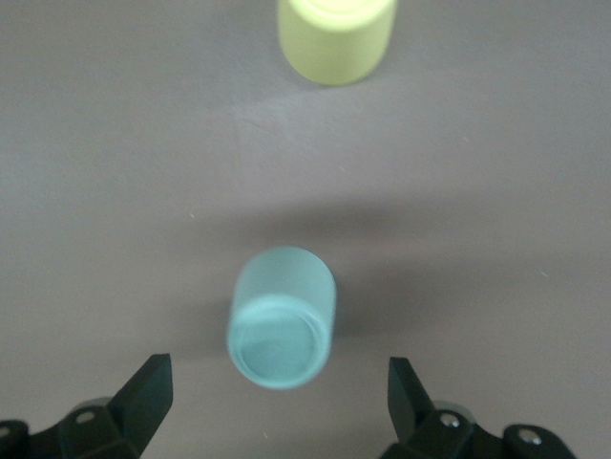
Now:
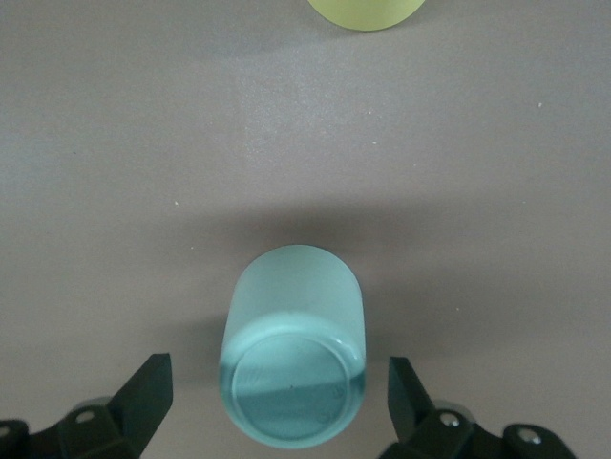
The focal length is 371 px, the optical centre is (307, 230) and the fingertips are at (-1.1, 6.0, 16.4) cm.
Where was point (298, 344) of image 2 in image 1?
[282, 317]
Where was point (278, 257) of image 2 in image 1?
[270, 255]
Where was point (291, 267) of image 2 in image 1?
[279, 263]
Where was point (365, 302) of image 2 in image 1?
[339, 287]
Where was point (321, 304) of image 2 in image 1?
[298, 289]
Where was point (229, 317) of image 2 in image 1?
[233, 298]
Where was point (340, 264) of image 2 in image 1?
[317, 260]
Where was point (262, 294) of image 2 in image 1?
[255, 281]
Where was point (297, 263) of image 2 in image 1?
[283, 259]
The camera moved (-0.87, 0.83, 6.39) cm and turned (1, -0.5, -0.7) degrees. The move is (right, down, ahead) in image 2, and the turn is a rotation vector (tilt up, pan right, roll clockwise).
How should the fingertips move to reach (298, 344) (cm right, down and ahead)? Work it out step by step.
In image 1: (282, 317)
Lens distortion: small, but the shift is too small to rely on once the turn is undone
Estimated depth ~ 13.5 cm
Right of the camera = (x - centre x) * depth / focal length = (298 - 307) * 13.5 / 371 = -0.3 cm
Down from the camera = (y - centre y) * depth / focal length = (344 - 230) * 13.5 / 371 = 4.1 cm
From the fingertips = (right, down, depth) - fingertips = (-0.3, 4.1, 13.5) - (-1.1, 6.0, 16.4) = (0.8, -1.9, -2.9) cm
Between the fingers? no
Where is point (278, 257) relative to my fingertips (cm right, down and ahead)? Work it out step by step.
In image 1: (270, 255)
Lens distortion: small
Without the rotation = (270, 255) rotated by (-1, 0.5, 0.7) degrees = (273, 261)
Disparity in x = 273 - 278 = -5 px, too small to triangulate
Estimated depth ~ 20.0 cm
Right of the camera = (x - centre x) * depth / focal length = (278 - 307) * 20.0 / 371 = -1.6 cm
Down from the camera = (y - centre y) * depth / focal length = (257 - 230) * 20.0 / 371 = 1.5 cm
From the fingertips = (right, down, depth) - fingertips = (-1.6, 1.5, 20.0) - (-1.1, 6.0, 16.4) = (-0.5, -4.5, 3.6) cm
Between the fingers? no
